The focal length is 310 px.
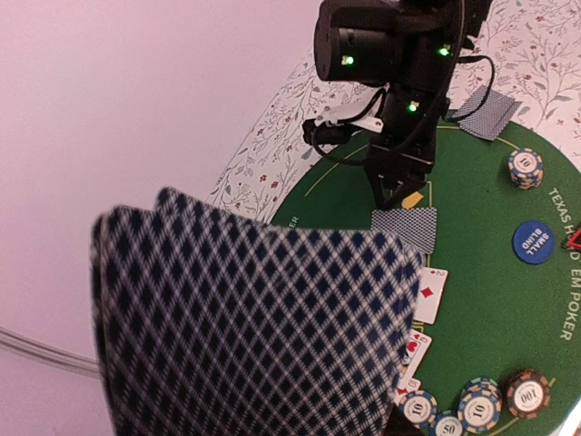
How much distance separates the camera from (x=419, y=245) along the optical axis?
0.332m

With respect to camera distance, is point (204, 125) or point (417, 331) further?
point (204, 125)

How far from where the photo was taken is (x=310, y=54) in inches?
28.33

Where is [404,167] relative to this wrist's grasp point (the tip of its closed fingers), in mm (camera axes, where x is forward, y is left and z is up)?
(183, -109, 96)

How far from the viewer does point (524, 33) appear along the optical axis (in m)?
0.361

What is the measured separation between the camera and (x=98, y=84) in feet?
1.497

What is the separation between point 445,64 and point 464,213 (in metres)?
0.179

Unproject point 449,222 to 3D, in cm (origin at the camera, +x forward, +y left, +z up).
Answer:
(32.4, -18.6, -1.0)

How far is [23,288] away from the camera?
430mm

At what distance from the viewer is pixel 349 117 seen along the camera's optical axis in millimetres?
300

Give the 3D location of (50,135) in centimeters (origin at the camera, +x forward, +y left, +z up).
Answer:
(42.3, 41.9, 13.8)

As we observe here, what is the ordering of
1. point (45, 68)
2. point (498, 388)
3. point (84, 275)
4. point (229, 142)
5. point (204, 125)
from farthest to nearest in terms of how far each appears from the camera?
point (229, 142), point (204, 125), point (84, 275), point (45, 68), point (498, 388)

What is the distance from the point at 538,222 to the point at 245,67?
62.9 cm

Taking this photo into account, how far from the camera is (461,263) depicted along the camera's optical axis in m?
0.295

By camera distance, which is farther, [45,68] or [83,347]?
[83,347]

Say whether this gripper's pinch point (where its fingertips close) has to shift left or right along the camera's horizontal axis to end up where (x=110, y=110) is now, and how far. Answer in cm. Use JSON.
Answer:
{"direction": "left", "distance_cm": 32.8}

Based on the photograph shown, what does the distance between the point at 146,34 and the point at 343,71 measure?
479 millimetres

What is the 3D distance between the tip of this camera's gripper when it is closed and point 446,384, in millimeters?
245

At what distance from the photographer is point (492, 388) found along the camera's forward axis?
20.9 cm

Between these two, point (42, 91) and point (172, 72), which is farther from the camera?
point (172, 72)

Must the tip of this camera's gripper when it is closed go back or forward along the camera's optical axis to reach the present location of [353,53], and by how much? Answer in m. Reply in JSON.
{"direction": "forward", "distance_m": 0.109}

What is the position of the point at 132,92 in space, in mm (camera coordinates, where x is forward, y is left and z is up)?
(503, 293, 230)

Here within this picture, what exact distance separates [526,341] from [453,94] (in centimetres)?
35.7

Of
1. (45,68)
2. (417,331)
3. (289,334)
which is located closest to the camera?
(289,334)

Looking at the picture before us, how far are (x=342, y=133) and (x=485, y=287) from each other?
0.727 feet

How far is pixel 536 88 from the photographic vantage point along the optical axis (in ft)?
1.037

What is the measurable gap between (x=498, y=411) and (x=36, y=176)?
71.3cm
